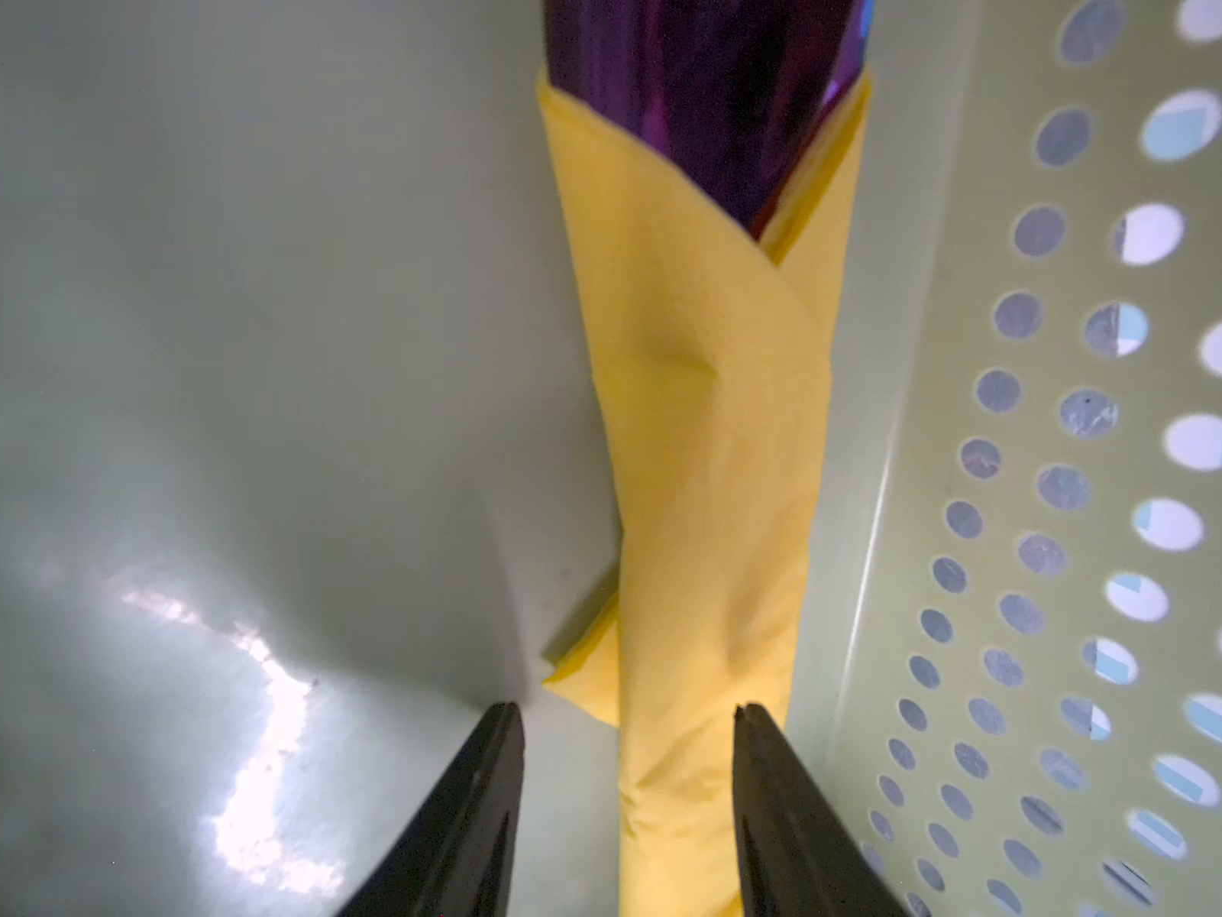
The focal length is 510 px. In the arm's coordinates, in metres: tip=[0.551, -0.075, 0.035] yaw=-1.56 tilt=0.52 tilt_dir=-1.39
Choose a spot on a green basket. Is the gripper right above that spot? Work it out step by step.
Green basket: pixel (906, 476)
Spot straight below the gripper: (616, 733)
Gap right in the picture ≈ 0.087 m
Gap up in the picture ≈ 0.027 m
Picture right, in the arm's axes = (cos(yaw), sin(yaw)) = (cos(-1.56), sin(-1.56)) = (0.011, -1.000)
Picture up, in the arm's axes = (-sin(yaw), cos(yaw)) = (1.000, 0.011)
Move = gap right · picture right + gap up · picture up = 0.087 · (0.011, -1.000) + 0.027 · (1.000, 0.011) = (0.028, -0.087) m
Target = tip + move = (0.551, -0.075) + (0.028, -0.087) = (0.579, -0.162) m
Distance to move = √(0.028² + (-0.087)²) = 0.091 m
Lined up (within 0.02 m)? 0.091 ≥ 0.02, so no
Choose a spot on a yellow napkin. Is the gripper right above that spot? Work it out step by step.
Yellow napkin: pixel (707, 476)
Spot straight below the gripper: (616, 733)
Gap right in the picture ≈ 0.015 m
Gap up in the picture ≈ 0.048 m
Picture right, in the arm's axes = (cos(yaw), sin(yaw)) = (cos(-1.56), sin(-1.56)) = (0.011, -1.000)
Picture up, in the arm's axes = (-sin(yaw), cos(yaw)) = (1.000, 0.011)
Move = gap right · picture right + gap up · picture up = 0.015 · (0.011, -1.000) + 0.048 · (1.000, 0.011) = (0.048, -0.014) m
Target = tip + move = (0.551, -0.075) + (0.048, -0.014) = (0.599, -0.089) m
Distance to move = √(0.048² + (-0.014)²) = 0.050 m
Lined up (within 0.02 m)? 0.050 ≥ 0.02, so no
